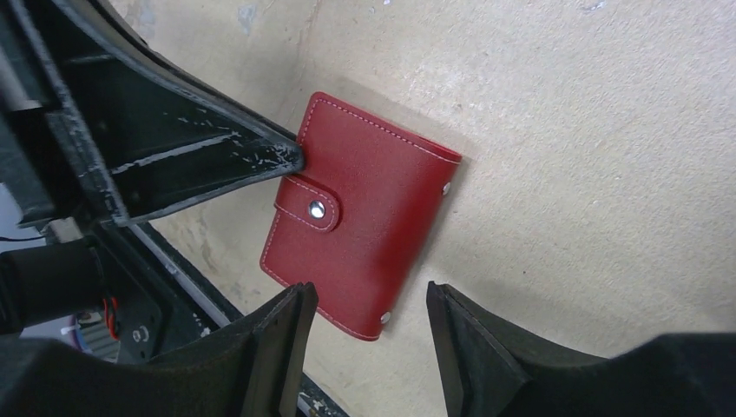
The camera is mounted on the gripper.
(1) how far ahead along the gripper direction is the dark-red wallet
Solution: 44 millimetres
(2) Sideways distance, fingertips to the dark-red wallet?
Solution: 7 millimetres left
